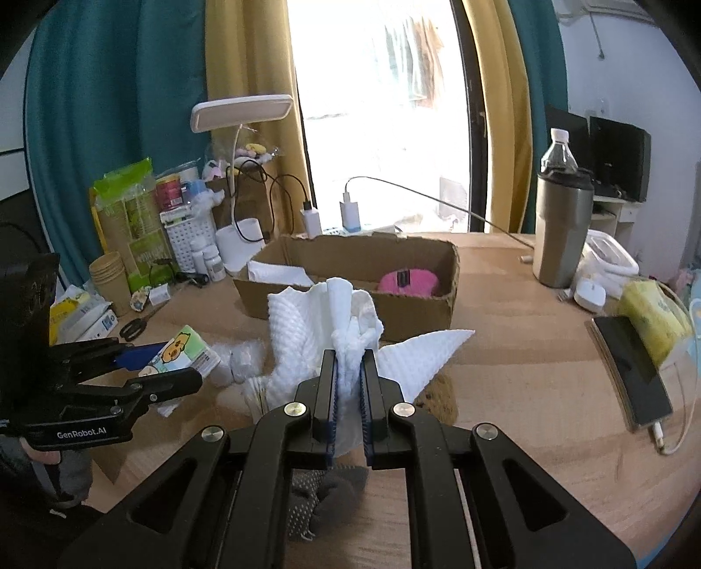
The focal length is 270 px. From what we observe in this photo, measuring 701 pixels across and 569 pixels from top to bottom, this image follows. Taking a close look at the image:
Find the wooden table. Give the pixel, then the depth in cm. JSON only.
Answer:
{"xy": [504, 350], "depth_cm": 24.3}

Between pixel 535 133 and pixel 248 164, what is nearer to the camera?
pixel 248 164

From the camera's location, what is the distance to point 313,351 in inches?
4.59

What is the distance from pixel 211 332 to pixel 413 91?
1.674 m

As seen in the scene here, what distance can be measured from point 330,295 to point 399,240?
23.3 cm

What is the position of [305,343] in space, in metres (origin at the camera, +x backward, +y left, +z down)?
(-0.120, 0.019, 0.026)

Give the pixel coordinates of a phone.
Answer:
(631, 372)

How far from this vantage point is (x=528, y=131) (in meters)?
0.717

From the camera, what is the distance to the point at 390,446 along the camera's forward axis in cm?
6.6

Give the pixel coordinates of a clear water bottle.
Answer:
(559, 152)

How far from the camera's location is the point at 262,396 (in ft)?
0.653

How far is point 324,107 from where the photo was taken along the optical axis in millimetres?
1621

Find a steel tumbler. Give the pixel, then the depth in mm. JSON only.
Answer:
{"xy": [563, 227], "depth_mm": 259}

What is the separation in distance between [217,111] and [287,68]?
36.3cm

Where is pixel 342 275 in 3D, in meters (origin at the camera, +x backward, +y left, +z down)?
(-0.401, 0.005, -0.017)

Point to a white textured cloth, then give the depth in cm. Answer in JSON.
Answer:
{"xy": [316, 333], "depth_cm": 12.5}

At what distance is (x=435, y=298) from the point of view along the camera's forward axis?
0.226m

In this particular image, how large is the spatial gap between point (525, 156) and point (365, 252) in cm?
88.7

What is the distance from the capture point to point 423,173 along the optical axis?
5.526ft

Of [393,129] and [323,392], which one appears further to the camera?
[393,129]

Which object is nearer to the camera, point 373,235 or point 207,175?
point 373,235

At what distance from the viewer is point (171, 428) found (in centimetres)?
20.6
